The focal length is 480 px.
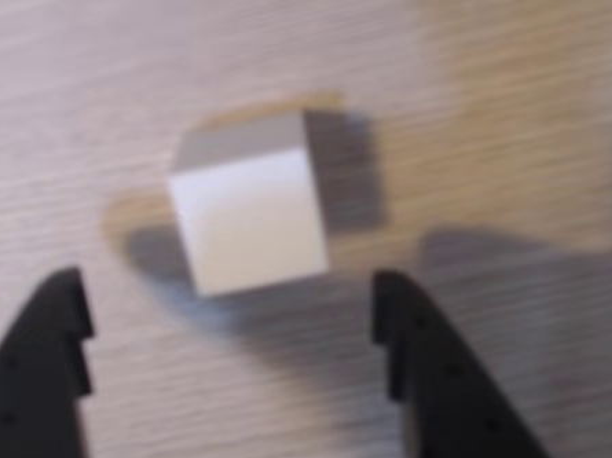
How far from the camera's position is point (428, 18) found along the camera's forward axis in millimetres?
125

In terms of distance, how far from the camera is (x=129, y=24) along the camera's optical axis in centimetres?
12.4

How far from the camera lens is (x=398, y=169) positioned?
0.422 ft

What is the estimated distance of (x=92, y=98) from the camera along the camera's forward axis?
12.5cm

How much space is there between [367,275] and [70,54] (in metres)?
0.097

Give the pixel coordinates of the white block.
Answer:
[248,206]

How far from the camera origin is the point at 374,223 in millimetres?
130

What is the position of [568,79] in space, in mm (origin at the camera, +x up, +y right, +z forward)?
(39, 69, 128)

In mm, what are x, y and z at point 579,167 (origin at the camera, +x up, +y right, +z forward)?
(17, 74, 130)

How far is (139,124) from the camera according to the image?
0.126 meters

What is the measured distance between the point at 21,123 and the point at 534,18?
13.6 cm

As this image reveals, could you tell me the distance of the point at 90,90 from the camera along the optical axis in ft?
0.411

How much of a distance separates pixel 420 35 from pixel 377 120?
24 millimetres

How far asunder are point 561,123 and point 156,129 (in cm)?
10.7

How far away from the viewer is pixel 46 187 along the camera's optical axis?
0.127 meters
